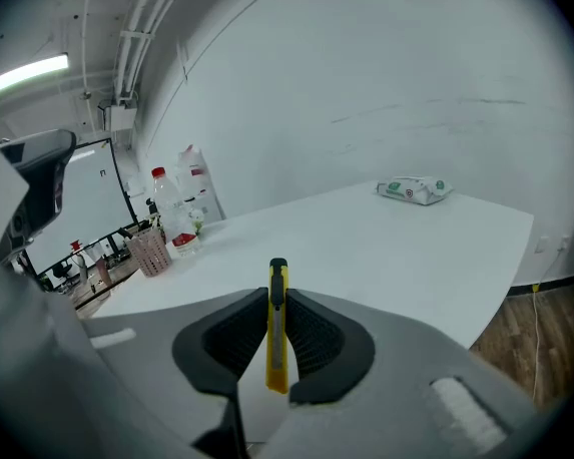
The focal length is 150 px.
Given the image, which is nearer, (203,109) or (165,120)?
(203,109)

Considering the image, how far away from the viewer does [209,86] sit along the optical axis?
810 mm

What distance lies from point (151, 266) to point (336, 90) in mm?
927

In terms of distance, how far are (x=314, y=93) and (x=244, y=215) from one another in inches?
26.62

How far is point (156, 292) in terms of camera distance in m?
0.215

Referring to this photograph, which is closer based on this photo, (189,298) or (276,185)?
(189,298)

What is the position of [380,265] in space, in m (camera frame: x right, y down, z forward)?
(0.119, 0.047, 0.177)

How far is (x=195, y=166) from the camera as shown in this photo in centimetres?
119.1

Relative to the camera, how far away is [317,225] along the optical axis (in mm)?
329

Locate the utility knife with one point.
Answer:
[276,325]

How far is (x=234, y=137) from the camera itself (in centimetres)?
93.7

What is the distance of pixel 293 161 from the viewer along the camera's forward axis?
813mm

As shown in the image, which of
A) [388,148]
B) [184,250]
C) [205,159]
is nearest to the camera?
[184,250]

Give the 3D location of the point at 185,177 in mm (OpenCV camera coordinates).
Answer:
(-921, -461, 1159)

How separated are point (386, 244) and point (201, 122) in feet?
5.107

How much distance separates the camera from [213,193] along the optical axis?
4.491 ft

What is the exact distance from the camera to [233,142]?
96.2 cm

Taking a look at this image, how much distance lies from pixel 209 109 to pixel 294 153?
867 mm
